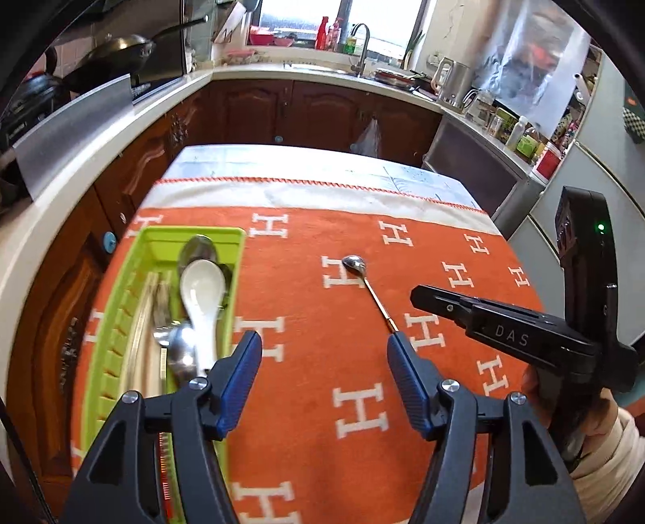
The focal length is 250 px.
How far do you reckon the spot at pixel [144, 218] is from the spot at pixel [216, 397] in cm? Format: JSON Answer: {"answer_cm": 31.3}
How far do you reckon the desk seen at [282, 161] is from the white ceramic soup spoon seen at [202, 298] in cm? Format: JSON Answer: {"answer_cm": 31.5}
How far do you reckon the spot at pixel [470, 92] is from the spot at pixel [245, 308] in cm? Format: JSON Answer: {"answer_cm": 137.0}
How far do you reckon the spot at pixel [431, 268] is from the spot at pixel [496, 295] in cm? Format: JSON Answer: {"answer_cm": 12.4}
